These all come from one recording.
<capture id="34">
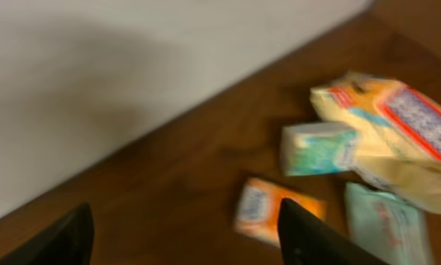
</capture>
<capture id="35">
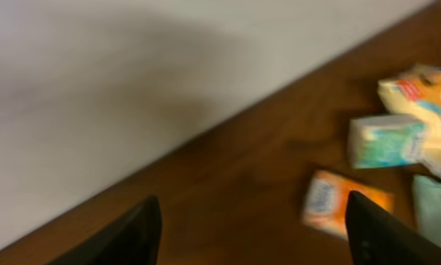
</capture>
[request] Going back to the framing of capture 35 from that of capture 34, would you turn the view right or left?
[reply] left
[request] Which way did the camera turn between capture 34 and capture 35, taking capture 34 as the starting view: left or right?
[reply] left
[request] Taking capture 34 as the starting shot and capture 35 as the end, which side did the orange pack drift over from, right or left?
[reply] left
